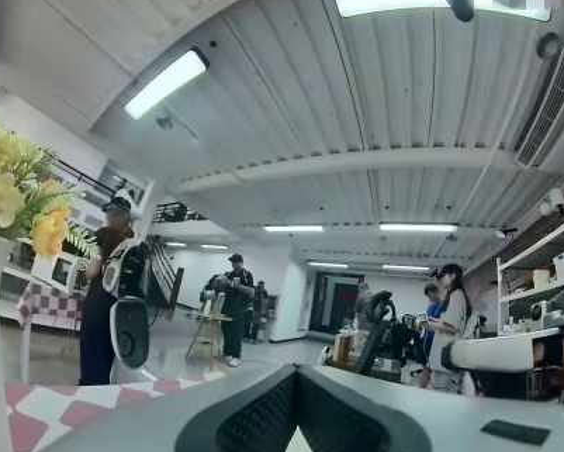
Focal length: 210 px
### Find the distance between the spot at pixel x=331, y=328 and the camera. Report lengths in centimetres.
458.3 cm

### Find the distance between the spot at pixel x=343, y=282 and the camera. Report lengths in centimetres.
487.8 cm

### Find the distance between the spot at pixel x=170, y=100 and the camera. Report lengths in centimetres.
226.9 cm

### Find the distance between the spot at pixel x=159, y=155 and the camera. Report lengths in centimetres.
337.5 cm

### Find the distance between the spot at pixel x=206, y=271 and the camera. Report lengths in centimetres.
528.4 cm

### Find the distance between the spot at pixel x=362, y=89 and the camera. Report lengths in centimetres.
174.5 cm

